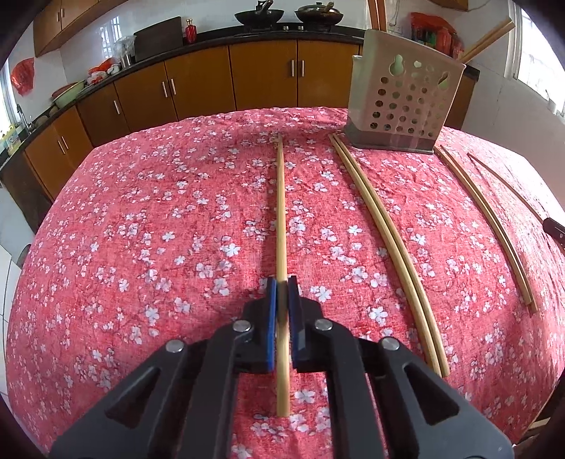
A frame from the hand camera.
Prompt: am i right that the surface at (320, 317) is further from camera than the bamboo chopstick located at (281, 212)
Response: No

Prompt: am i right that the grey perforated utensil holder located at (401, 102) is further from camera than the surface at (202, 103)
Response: No

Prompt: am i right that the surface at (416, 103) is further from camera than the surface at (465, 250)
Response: Yes

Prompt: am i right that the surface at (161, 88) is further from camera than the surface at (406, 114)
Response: Yes

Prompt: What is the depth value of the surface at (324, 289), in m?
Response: 0.127

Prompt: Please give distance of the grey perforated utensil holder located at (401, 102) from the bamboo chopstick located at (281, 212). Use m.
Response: 0.179

